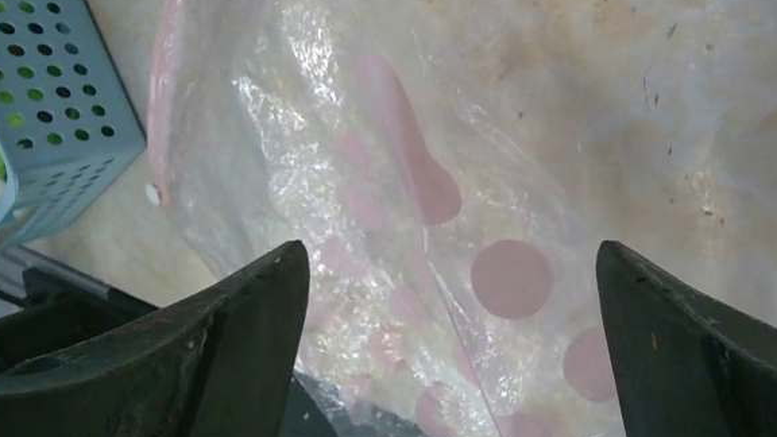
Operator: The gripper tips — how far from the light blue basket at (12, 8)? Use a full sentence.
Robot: The distance separating the light blue basket at (12, 8) from the fingertips is 365 mm.
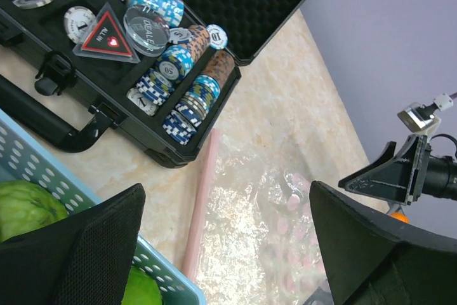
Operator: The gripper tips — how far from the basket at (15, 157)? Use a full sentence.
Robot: The distance separating the basket at (15, 157) from the fingertips is 192 mm.
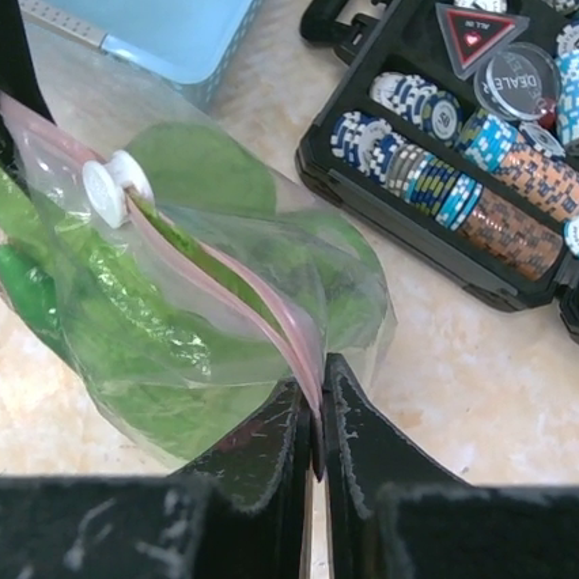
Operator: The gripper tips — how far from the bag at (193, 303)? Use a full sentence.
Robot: The distance separating the bag at (193, 303) from the fingertips is 35 mm.
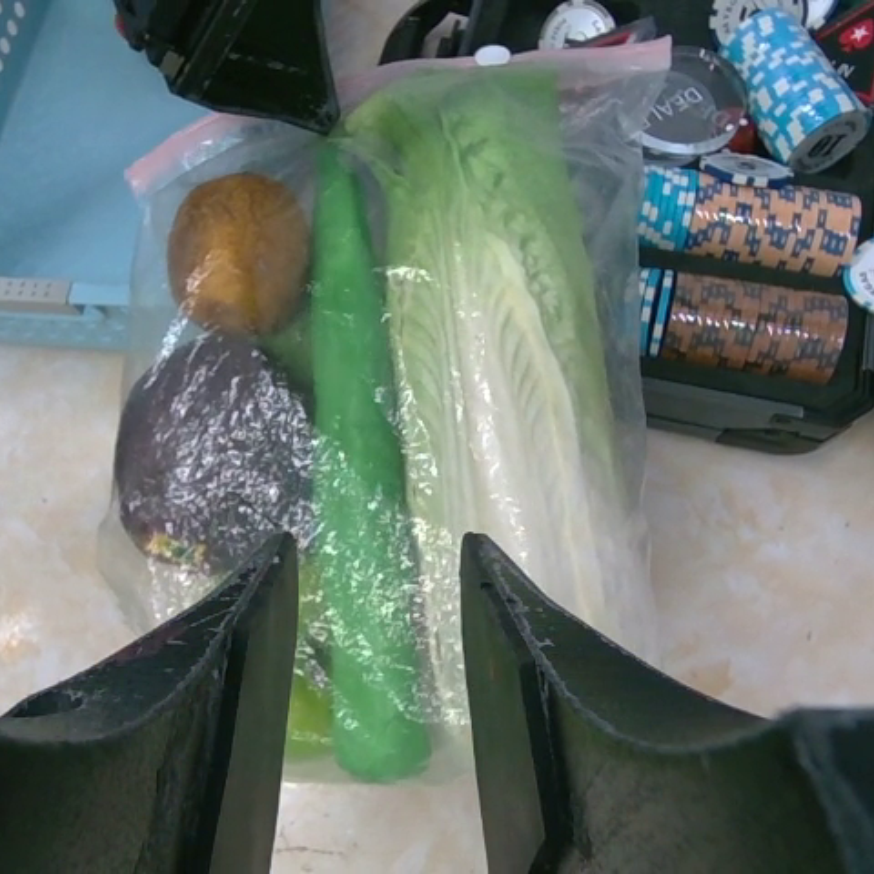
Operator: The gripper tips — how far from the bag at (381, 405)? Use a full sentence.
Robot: The distance separating the bag at (381, 405) from the fingertips is 119 mm.
